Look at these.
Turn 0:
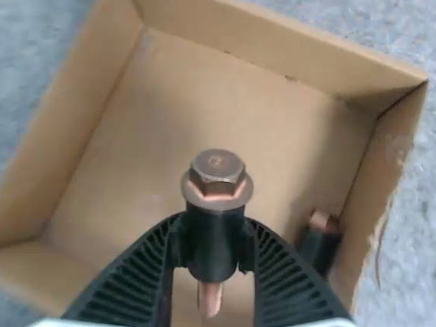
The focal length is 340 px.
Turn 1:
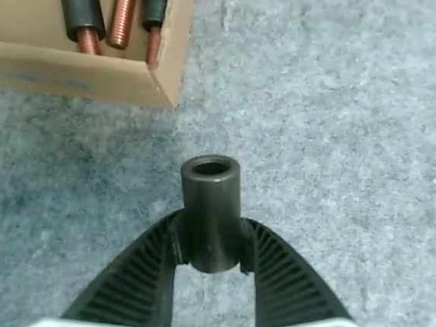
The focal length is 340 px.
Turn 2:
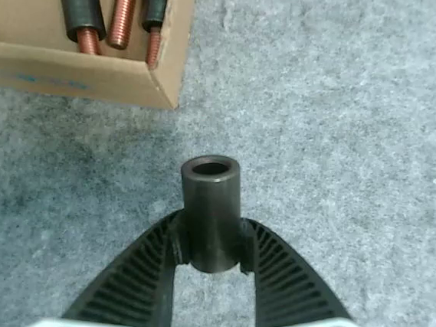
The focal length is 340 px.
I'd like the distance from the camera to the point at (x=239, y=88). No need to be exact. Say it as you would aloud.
seventeen centimetres
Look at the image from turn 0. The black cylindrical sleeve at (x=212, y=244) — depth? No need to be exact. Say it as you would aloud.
eleven centimetres
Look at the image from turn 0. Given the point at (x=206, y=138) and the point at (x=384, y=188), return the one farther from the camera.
the point at (x=206, y=138)
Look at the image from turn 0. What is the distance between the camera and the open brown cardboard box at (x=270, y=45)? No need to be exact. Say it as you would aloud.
eighteen centimetres
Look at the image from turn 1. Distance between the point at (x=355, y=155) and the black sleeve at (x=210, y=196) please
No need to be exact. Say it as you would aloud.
nine centimetres
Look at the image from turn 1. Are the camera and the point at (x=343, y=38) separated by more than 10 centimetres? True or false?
true
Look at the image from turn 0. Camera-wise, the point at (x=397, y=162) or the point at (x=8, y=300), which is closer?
the point at (x=397, y=162)
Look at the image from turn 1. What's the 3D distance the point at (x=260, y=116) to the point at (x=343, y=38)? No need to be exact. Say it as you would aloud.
six centimetres
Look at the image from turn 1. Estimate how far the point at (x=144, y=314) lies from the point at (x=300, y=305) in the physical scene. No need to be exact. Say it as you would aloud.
four centimetres
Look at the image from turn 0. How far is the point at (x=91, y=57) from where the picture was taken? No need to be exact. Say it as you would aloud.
nineteen centimetres
